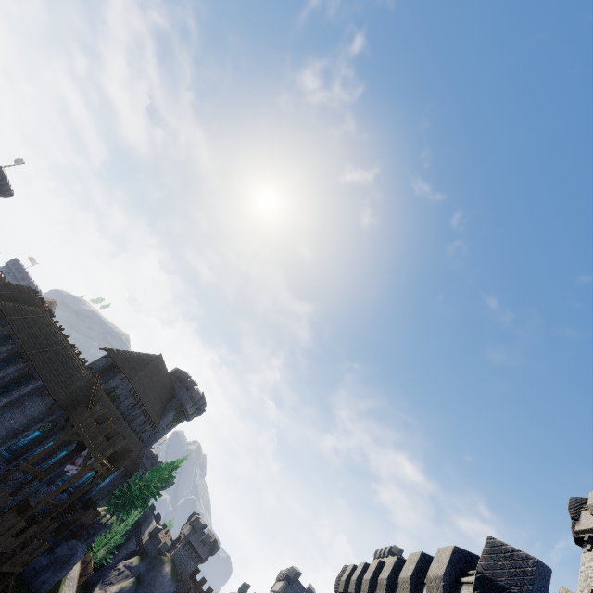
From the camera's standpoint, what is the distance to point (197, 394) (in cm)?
5272

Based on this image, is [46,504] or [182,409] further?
[182,409]

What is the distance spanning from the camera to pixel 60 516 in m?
34.2

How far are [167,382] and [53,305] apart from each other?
42.9 meters

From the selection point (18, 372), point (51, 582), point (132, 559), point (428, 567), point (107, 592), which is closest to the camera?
point (428, 567)

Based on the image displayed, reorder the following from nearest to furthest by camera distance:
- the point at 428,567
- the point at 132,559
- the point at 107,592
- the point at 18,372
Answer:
1. the point at 428,567
2. the point at 18,372
3. the point at 107,592
4. the point at 132,559

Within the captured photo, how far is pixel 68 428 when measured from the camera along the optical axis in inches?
1073

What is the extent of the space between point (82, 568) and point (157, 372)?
32635mm

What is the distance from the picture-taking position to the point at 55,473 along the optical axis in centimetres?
3241

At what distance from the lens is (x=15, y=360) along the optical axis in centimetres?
2917

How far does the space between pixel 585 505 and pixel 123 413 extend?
48457 mm

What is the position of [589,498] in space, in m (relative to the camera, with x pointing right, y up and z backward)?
(22.47, -15.51, -22.72)

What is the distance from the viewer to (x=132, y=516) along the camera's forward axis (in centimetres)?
5309

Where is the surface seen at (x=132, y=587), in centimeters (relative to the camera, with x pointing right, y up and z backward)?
(-2580, -4598, -4678)

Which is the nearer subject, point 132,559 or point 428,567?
point 428,567

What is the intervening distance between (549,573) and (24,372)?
38735 millimetres

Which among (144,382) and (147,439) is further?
(147,439)

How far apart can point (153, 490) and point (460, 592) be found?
1844 inches

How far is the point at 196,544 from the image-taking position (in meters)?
55.4

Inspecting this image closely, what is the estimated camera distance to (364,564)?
65.1 feet

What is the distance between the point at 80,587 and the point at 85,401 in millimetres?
36413

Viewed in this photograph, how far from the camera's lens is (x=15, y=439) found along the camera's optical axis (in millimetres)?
26156

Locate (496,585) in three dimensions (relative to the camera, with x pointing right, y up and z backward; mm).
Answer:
(5787, -8365, -8594)
